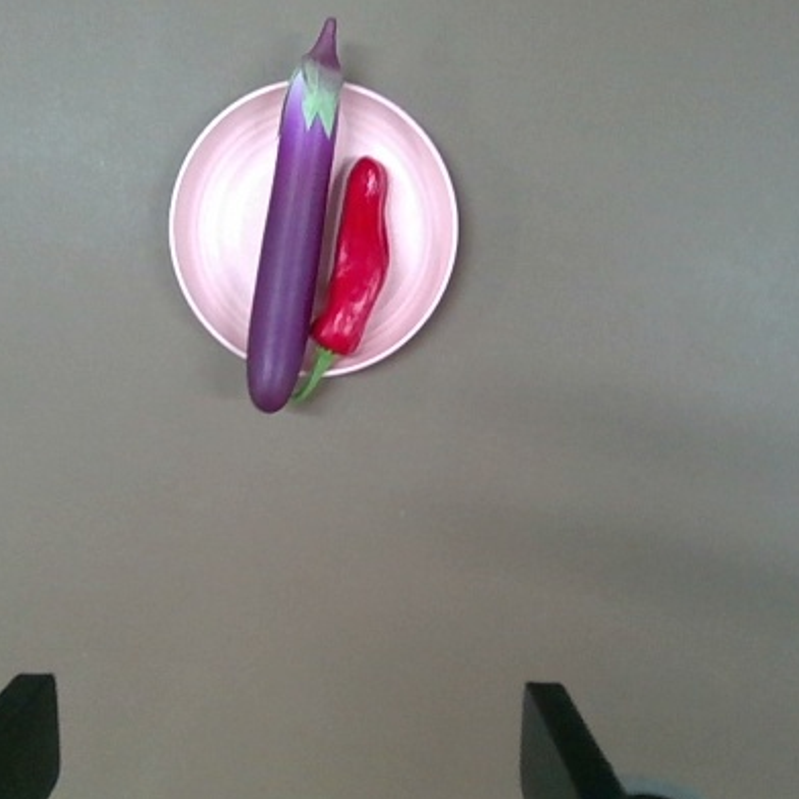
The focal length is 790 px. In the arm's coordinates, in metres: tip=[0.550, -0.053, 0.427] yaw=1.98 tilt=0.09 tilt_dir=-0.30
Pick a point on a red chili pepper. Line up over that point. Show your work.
Red chili pepper: pixel (359, 272)
Going straight down, the gripper lands at: (361, 420)
Offset right in the image ≈ 0.002 m
Offset up in the image ≈ 0.107 m
Image right, in the arm's axes = (cos(yaw), sin(yaw)) = (cos(1.98), sin(1.98)) = (-0.398, 0.917)
Image up, in the arm's axes = (-sin(yaw), cos(yaw)) = (-0.917, -0.398)
Move = offset right × image right + offset up × image up = 0.002 × (-0.398, 0.917) + 0.107 × (-0.917, -0.398) = (-0.099, -0.041) m
Goal = tip + move = (0.550, -0.053) + (-0.099, -0.041) = (0.451, -0.094) m
Distance to move = √((-0.099)² + (-0.041)²) = 0.107 m
Lined up to begin with (within 0.02 m)? 0.107 ≥ 0.02, so no
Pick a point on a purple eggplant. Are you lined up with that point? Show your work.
Purple eggplant: pixel (308, 115)
Going straight down, the gripper lands at: (361, 420)
Offset right in the image ≈ -0.029 m
Offset up in the image ≈ 0.203 m
Image right, in the arm's axes = (cos(yaw), sin(yaw)) = (cos(1.98), sin(1.98)) = (-0.398, 0.917)
Image up, in the arm's axes = (-sin(yaw), cos(yaw)) = (-0.917, -0.398)
Move = offset right × image right + offset up × image up = -0.029 × (-0.398, 0.917) + 0.203 × (-0.917, -0.398) = (-0.175, -0.107) m
Goal = tip + move = (0.550, -0.053) + (-0.175, -0.107) = (0.375, -0.160) m
Distance to move = √((-0.175)² + (-0.107)²) = 0.205 m
Lined up (within 0.02 m)? 0.205 ≥ 0.02, so no
